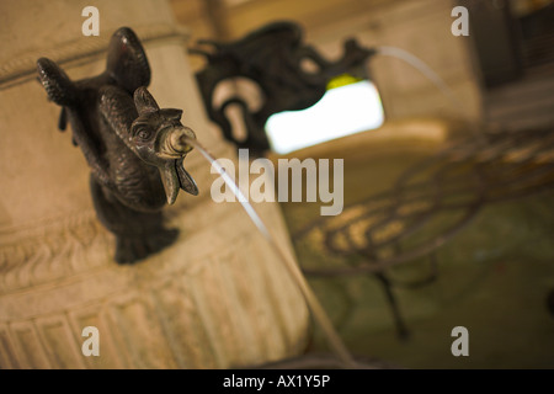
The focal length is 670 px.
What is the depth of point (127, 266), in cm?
83.4
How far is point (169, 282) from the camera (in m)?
0.851
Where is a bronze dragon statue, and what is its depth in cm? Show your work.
Pixel: (126, 145)
Edge pixels: (113, 35), (155, 251)
Size in pixels = sqrt((155 - 113)**2 + (251 - 35)**2) = 220 px
Physical size ~ 25.0 cm
Distance from the camera = focal length * physical size / size in pixels = 670 * 25.0 / 220 = 76.1 cm
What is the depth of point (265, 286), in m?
0.945
